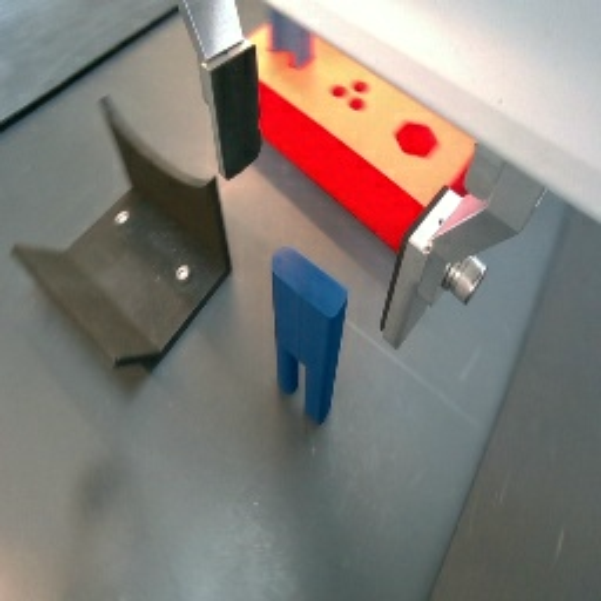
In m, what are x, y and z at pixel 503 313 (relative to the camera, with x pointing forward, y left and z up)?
(0.282, -0.163, -0.008)

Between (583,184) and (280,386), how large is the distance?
20.7 centimetres

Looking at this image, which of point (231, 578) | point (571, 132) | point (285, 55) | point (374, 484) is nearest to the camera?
point (571, 132)

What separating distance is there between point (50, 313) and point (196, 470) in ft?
0.517

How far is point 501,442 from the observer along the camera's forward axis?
0.741ft

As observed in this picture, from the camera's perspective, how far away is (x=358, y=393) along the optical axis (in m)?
0.255

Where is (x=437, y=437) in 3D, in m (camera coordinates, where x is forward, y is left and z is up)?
(0.242, -0.096, -0.068)

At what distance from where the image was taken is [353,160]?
0.966 feet

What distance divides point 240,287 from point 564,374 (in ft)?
0.742

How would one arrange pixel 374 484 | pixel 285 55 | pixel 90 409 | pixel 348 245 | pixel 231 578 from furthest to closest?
pixel 285 55 → pixel 348 245 → pixel 90 409 → pixel 374 484 → pixel 231 578

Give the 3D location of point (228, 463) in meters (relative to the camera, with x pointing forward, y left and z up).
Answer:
(0.235, 0.042, -0.079)

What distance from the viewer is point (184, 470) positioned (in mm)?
234

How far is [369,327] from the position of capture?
0.278 metres

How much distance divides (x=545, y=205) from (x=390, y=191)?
0.538 feet

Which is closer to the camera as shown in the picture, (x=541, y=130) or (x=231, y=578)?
(x=541, y=130)

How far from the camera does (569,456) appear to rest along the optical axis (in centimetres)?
19.4

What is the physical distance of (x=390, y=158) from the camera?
0.284 metres

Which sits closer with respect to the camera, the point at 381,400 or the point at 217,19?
the point at 217,19

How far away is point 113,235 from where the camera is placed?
12.18 inches

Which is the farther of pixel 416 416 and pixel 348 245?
pixel 348 245

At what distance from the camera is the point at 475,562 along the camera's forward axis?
192 mm

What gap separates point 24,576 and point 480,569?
9.96 inches

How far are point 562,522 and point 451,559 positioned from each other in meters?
0.056
